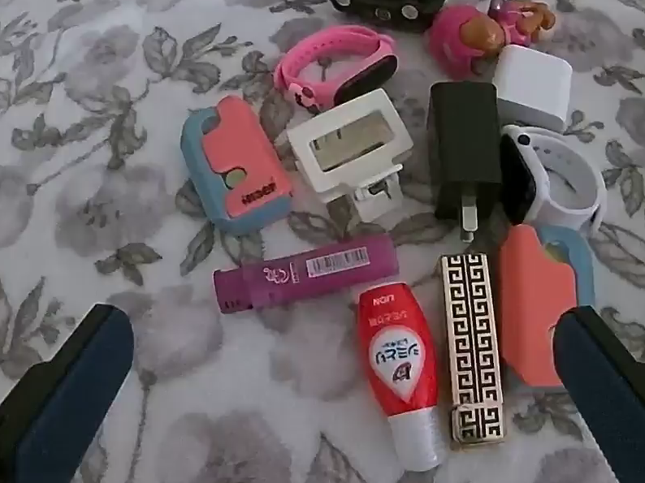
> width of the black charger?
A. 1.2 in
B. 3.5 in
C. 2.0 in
A
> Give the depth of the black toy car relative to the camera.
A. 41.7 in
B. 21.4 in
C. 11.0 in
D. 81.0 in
C
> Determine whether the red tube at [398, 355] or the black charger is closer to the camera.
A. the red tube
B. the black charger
A
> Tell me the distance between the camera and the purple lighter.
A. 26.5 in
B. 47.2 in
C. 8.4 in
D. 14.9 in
C
